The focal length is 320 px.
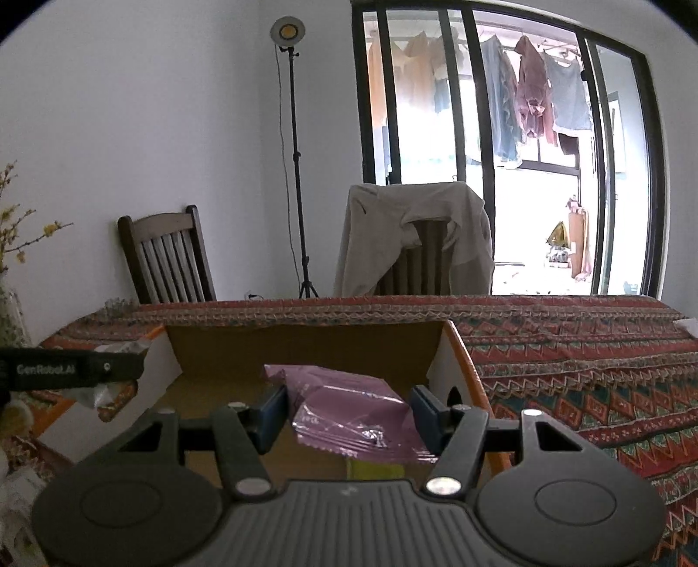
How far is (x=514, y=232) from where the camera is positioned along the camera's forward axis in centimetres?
313.9

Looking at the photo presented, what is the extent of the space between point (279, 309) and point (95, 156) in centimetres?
70.1

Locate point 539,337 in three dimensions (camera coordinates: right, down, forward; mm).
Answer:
(268, 31, 402)

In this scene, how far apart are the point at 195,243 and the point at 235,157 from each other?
620 mm

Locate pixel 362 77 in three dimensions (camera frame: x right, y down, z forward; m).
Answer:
(0.073, -1.431, 1.570)

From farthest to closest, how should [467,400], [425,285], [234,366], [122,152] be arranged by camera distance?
[425,285], [122,152], [234,366], [467,400]

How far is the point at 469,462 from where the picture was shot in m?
0.06

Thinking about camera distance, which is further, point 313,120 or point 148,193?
point 313,120

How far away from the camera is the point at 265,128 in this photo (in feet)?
5.45

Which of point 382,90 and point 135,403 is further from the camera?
point 382,90

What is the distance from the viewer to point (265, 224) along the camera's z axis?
184.0cm

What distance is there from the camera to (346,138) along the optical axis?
5.559ft

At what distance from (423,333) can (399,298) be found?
0.28 metres

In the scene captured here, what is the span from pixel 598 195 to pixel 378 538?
2.48 m

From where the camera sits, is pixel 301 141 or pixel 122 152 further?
pixel 301 141

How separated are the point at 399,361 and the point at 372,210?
0.86 metres

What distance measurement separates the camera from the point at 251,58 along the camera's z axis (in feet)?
4.62

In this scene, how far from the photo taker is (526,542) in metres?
0.04

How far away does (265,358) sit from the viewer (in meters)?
0.35

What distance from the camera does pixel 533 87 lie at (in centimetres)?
181.1

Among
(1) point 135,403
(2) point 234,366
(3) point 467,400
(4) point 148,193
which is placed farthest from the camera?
(4) point 148,193

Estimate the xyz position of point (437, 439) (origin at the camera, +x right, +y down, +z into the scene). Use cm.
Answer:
(2.7, 3.8, 9.2)

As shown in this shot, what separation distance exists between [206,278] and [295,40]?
4.231ft
